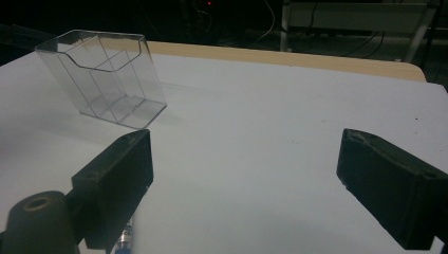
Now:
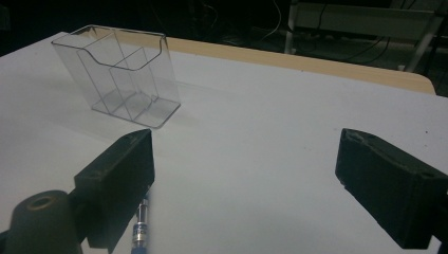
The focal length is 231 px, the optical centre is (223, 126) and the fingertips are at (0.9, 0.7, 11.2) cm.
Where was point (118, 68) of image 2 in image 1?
[98, 70]
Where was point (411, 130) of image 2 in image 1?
[401, 118]
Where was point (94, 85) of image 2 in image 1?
[79, 89]
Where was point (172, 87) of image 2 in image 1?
[157, 88]
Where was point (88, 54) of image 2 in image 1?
[68, 58]
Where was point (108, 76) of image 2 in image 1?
[90, 79]
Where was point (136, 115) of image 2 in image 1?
[122, 118]
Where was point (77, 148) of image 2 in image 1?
[66, 152]
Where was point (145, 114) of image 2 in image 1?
[130, 116]
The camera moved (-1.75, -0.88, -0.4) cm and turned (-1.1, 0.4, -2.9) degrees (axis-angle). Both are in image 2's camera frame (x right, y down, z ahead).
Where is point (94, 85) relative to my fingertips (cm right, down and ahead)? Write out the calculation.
Match in image 1: (79, 89)
Lens distortion: small
Corrected for the turn = (79, 89) rotated by (1.1, -0.4, 2.9) degrees = (78, 77)
Shift in x = 78 - 94 = -16 px
Pixels from centre = 78 - 223 = -145 px
Depth = (focal length * move right - pixels from centre * move ahead) / shift = (231 * (-1.75) - (-145) * (-0.4)) / (-16) = (-404.25 - 58) / (-16) = -462.25 / (-16) = 28.9 cm
Right of the camera ≈ -16.3 cm
Down from the camera ≈ -5.2 cm
From the fingertips = (right, down, depth) - fingertips = (-16.3, -5.2, 28.9) - (0.9, 0.7, 11.2) = (-17.2, -5.9, 17.7) cm
Between the fingers? no
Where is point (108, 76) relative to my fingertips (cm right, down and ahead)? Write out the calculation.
Match in image 1: (90, 79)
Lens distortion: small
Corrected for the turn = (90, 79) rotated by (1.1, -0.4, 2.9) degrees = (90, 67)
Shift in x = 90 - 108 = -18 px
Pixels from centre = 90 - 223 = -133 px
Depth = (focal length * move right - pixels from centre * move ahead) / shift = (231 * (-1.75) - (-133) * (-0.4)) / (-18) = (-404.25 - 53.2) / (-18) = -457.45 / (-18) = 25.4 cm
Right of the camera ≈ -12.8 cm
Down from the camera ≈ -5.5 cm
From the fingertips = (right, down, depth) - fingertips = (-12.8, -5.5, 25.4) - (0.9, 0.7, 11.2) = (-13.7, -6.2, 14.2) cm
Between the fingers? no
